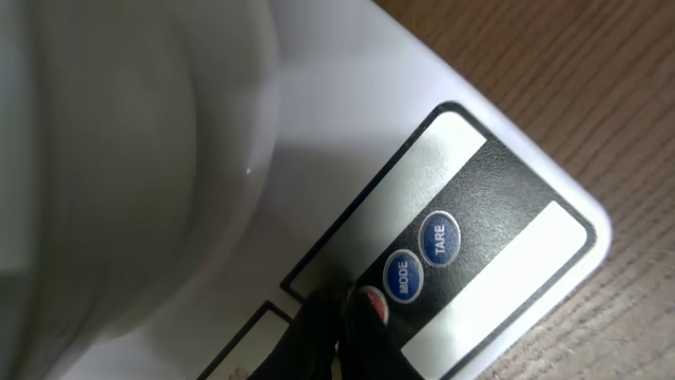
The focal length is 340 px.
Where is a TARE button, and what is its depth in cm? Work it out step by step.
Location: (439, 231)
Endpoints: (439, 211), (439, 266)
Apparent span = 266 - 211 = 55 px
True span: about 1.5 cm
Depth = focal length * true span / apparent span = 340 * 1.5 / 55 = 9.3 cm
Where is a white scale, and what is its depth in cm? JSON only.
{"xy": [369, 86], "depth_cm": 8.6}
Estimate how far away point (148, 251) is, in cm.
8.9
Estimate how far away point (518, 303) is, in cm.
9.4
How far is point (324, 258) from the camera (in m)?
0.094
